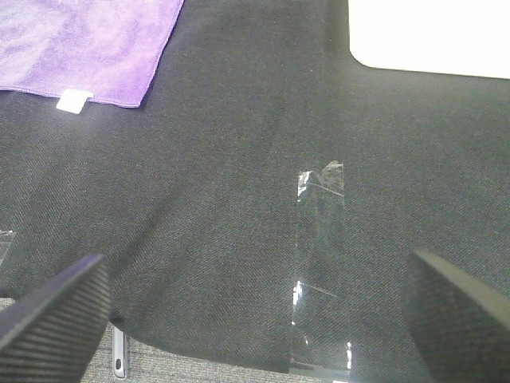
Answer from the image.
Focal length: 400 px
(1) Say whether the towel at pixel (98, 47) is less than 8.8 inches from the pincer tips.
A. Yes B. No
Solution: B
